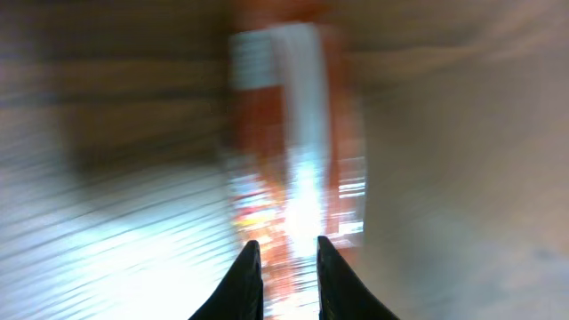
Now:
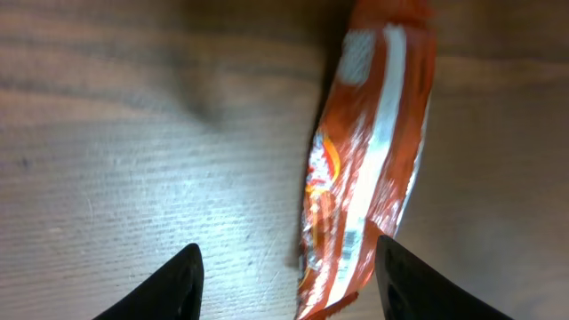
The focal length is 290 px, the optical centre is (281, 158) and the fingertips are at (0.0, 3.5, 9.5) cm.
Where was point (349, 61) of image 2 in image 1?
[246, 70]
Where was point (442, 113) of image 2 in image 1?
[370, 108]
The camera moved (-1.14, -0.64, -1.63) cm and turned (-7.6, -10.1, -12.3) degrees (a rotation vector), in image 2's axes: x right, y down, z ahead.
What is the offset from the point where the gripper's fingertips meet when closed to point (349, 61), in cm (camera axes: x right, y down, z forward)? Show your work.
Same point in image 1: (246, 70)
Lens distortion: small
Without the rotation = (246, 70) rotated by (7.6, 10.1, 12.3) degrees = (321, 26)
Disparity in y = 26 - 61 = -35 px
Pixels from centre = 26 - 158 = -132 px
Depth = (focal length · move down - pixels from centre · move ahead) / disparity = (290 · (-0.64) - (-132) · (-1.63)) / (-35) = (-185.6 - 215.16) / (-35) = -400.76 / (-35) = 11.5 cm
Right of the camera = (x - centre x) · depth / focal length = (349 - 281) · 11.5 / 290 = 2.7 cm
Down from the camera = (y - centre y) · depth / focal length = (61 - 158) · 11.5 / 290 = -3.8 cm
Offset = (right, down, depth) - fingertips = (2.7, -3.8, 11.5) - (0.0, 3.5, 9.5) = (2.7, -7.3, 2.0) cm
Is that point where the fingertips would close? no
